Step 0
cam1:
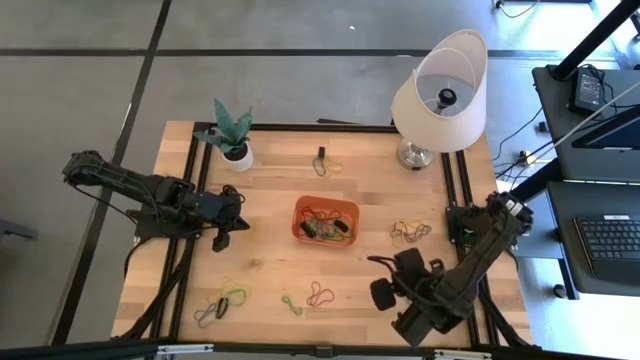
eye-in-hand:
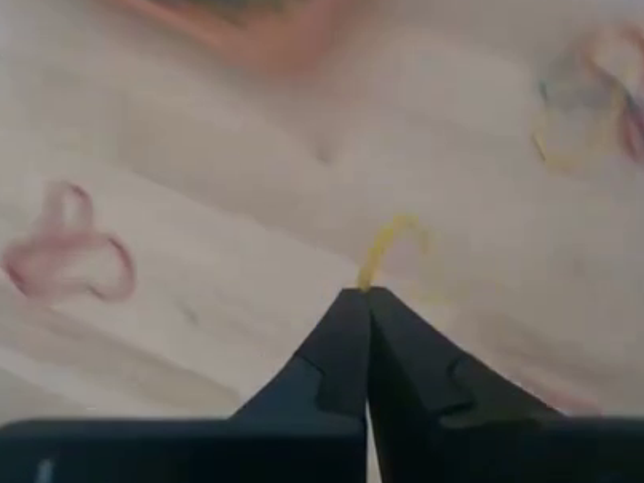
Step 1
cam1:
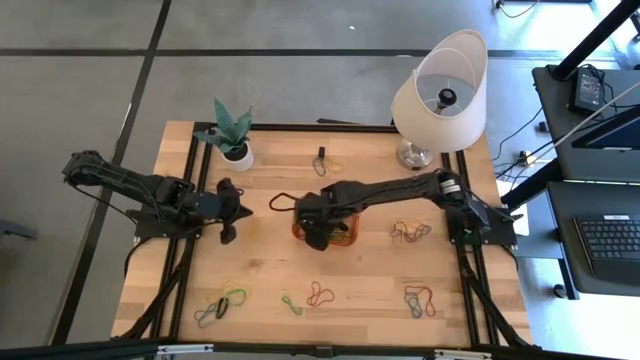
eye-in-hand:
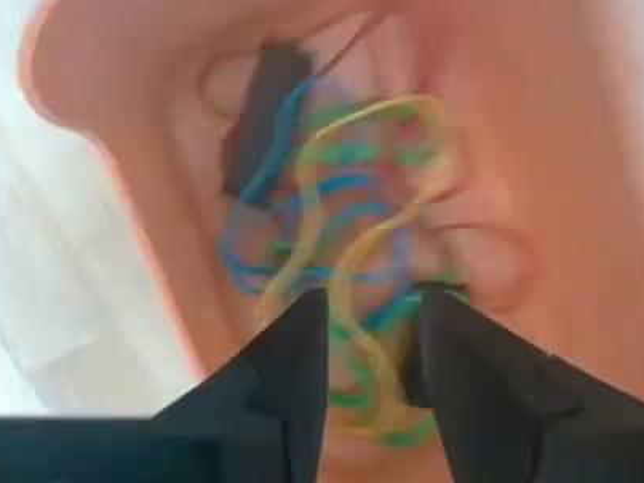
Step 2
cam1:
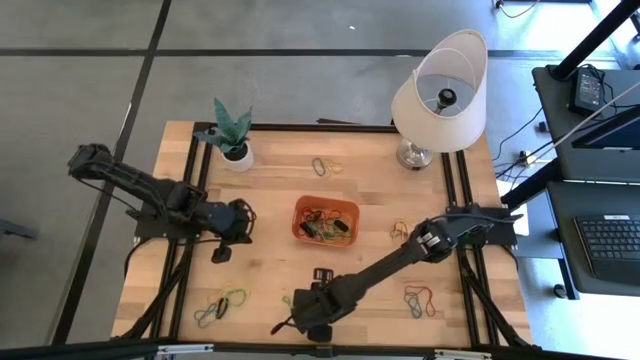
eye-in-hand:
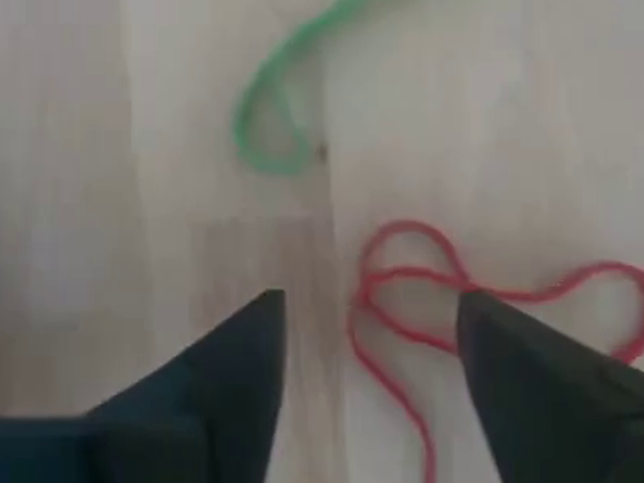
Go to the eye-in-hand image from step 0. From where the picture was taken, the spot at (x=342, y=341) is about 3.2 inches away.
